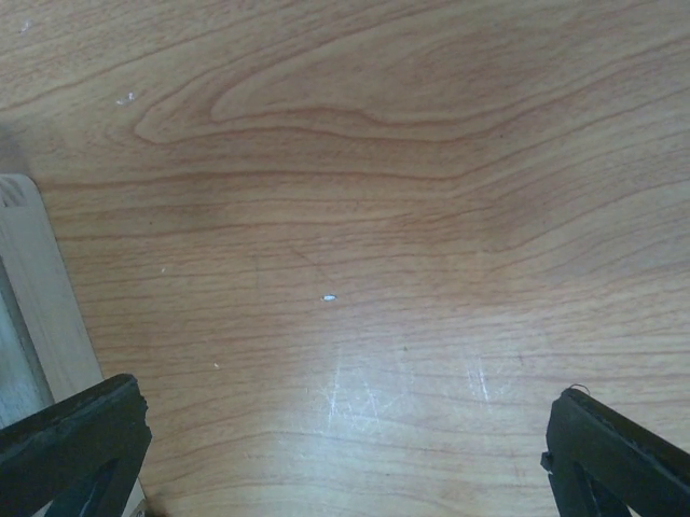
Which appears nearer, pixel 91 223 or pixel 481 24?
pixel 481 24

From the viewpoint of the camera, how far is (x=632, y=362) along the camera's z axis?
0.130 meters

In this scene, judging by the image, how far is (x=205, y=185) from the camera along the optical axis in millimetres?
134

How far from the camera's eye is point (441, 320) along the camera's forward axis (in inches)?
5.31

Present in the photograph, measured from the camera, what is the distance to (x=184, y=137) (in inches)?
5.18

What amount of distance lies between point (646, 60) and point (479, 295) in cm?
7.7

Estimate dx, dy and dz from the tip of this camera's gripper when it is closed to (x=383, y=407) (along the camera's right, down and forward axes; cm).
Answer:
(1.2, 1.8, 4.9)

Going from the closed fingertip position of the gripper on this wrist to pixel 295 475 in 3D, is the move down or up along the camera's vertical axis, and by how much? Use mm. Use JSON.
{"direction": "down", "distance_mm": 47}

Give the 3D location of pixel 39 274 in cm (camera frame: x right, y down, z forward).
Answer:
(-10.0, 0.5, 13.6)

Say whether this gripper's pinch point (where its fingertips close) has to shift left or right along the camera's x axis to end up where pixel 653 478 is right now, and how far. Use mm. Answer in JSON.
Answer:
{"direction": "right", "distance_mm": 45}

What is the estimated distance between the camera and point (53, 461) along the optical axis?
0.216ft

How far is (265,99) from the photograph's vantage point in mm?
126

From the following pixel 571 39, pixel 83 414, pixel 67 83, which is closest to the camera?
pixel 83 414

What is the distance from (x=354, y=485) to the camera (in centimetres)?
15.3

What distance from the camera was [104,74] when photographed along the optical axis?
0.427ft

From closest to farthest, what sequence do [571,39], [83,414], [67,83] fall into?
[83,414]
[571,39]
[67,83]

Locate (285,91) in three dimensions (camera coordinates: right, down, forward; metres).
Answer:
(-0.018, -0.049, 0.124)

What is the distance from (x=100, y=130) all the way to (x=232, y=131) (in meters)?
0.044

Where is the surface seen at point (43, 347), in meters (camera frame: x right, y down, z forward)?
(-0.097, 0.029, 0.134)

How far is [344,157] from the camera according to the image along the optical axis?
127 millimetres

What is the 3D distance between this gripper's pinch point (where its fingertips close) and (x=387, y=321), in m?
0.046

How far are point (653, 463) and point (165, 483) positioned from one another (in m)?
0.165

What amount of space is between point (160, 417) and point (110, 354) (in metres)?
0.030

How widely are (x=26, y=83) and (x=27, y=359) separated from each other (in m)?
0.087

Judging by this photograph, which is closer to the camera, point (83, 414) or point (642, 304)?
point (83, 414)

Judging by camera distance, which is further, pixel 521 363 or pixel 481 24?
pixel 521 363

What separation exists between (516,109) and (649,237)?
0.054 metres
